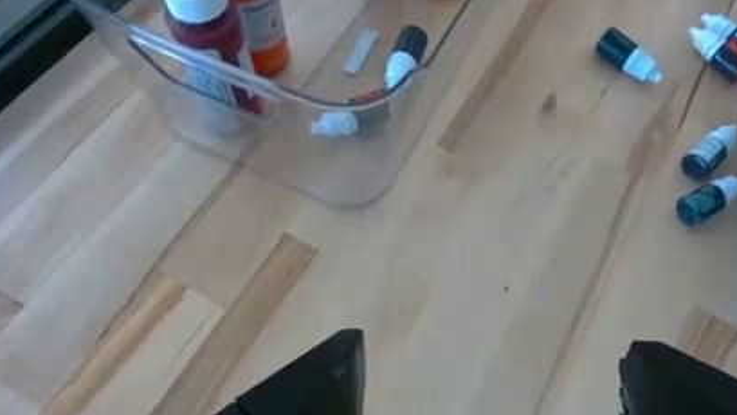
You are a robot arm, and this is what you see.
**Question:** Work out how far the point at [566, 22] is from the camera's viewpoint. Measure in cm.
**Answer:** 41.1 cm

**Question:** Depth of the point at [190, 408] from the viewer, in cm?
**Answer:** 28.9 cm

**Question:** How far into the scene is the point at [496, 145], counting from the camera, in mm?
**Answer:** 361 mm

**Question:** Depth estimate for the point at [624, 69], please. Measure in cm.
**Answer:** 38.6 cm

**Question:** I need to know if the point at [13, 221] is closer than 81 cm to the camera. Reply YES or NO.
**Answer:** YES

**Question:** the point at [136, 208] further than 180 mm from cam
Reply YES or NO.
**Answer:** YES

